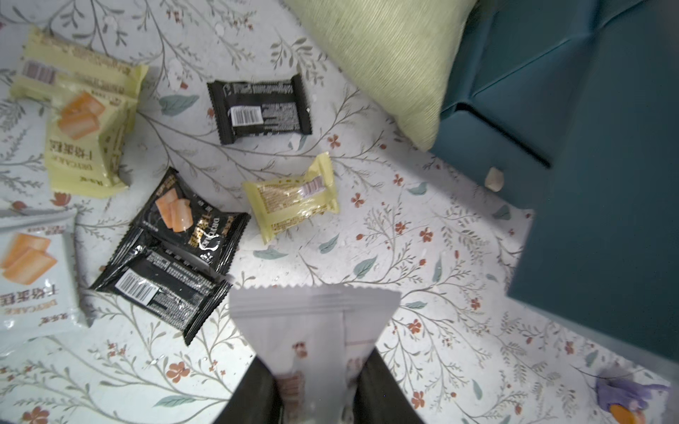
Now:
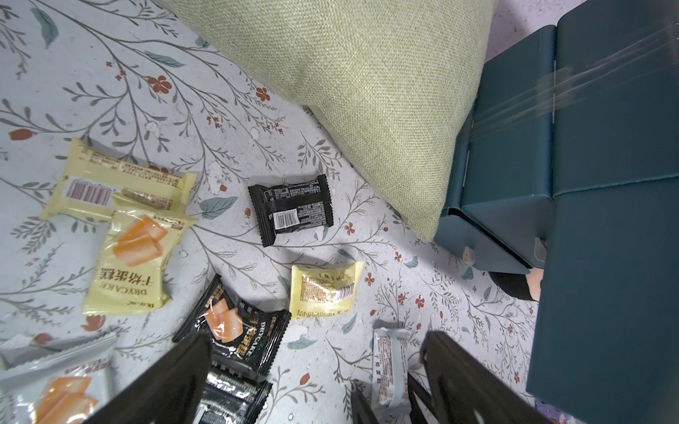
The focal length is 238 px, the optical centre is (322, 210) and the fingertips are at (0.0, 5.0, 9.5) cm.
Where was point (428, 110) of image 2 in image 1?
out of view
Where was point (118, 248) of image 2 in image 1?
[62, 121]
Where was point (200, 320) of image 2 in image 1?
[153, 208]
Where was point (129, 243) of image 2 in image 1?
[71, 117]
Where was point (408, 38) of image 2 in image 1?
out of view
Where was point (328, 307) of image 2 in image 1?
[295, 211]
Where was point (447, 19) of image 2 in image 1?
out of view
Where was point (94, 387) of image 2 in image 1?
[53, 248]
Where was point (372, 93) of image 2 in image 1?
out of view
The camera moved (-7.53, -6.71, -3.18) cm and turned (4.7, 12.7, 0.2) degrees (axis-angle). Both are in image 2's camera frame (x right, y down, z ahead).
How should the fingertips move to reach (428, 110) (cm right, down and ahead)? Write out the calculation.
In image 1: out of view, so can't triangulate
Depth by eye ≈ 19.6 cm
Right of the camera ≈ 8.8 cm
Down from the camera ≈ -7.7 cm
Offset = (right, down, depth) - fingertips = (8.8, -7.7, 19.6) - (0.0, 5.0, 9.5) = (8.8, -12.7, 10.1) cm
Would closing now pinch that exact spot? no
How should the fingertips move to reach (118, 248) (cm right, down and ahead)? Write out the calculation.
In image 1: (62, 121)
Lens distortion: small
Without the rotation = (62, 121) rotated by (-4.7, -12.7, -0.2) degrees = (-81, 117)
Disparity in x = -81 - 118 = -199 px
Pixels from centre = -81 - 322 = -403 px
Depth = (focal length × move right - pixels from centre × move ahead) / disparity = (238 × (-7.53) - (-403) × (-3.18)) / (-199) = (-1792.14 - 1281.54) / (-199) = -3073.68 / (-199) = 15.4 cm
Right of the camera ≈ -13.2 cm
Down from the camera ≈ 2.3 cm
Offset = (right, down, depth) - fingertips = (-13.2, 2.3, 15.4) - (0.0, 5.0, 9.5) = (-13.2, -2.7, 5.9) cm
Would closing now pinch that exact spot? no
